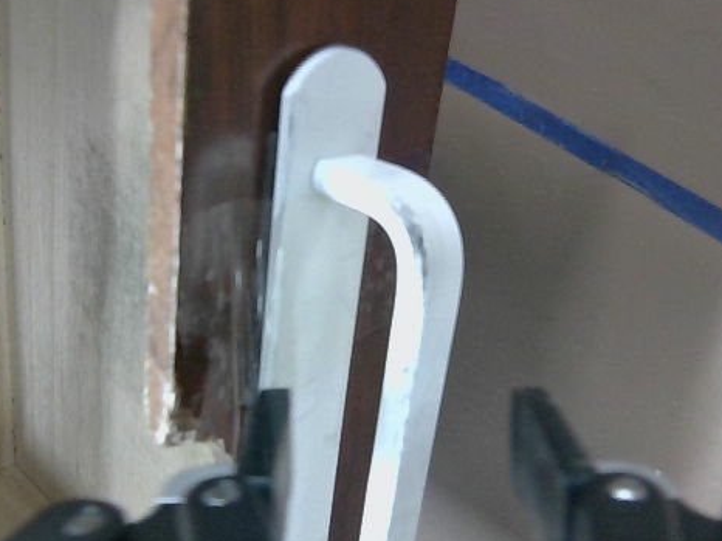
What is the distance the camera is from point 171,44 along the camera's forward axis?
0.387 feet

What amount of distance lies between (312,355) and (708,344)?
161 mm

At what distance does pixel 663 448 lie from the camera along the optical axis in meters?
0.274

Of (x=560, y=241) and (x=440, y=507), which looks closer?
(x=560, y=241)

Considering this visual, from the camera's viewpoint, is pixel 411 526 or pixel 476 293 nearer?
pixel 411 526

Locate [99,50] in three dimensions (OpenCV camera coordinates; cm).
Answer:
(-9.4, -7.9, 25.5)

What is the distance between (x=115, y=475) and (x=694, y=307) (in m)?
0.245

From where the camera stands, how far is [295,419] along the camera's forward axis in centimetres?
16.4

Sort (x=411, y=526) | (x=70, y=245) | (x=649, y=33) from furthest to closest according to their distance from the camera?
1. (x=70, y=245)
2. (x=649, y=33)
3. (x=411, y=526)

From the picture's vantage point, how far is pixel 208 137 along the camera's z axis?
0.126 meters

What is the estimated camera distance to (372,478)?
0.156 metres

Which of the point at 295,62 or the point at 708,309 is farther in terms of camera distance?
the point at 708,309

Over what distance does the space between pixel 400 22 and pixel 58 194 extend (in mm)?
207

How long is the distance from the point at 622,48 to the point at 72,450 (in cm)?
29.9

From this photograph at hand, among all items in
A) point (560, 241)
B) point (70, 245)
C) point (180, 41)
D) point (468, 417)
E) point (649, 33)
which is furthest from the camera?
point (468, 417)

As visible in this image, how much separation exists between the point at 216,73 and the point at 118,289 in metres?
0.179

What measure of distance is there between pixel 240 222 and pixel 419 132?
1.99 inches

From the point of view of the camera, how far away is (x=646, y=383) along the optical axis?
0.273 m

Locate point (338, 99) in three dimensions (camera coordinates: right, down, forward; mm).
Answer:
(-4, -33, 140)

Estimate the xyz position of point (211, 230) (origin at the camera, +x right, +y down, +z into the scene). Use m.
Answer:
(-0.028, -0.007, 0.134)

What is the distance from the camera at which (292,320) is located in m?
0.153

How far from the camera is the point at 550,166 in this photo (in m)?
0.281

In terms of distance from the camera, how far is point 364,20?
143mm
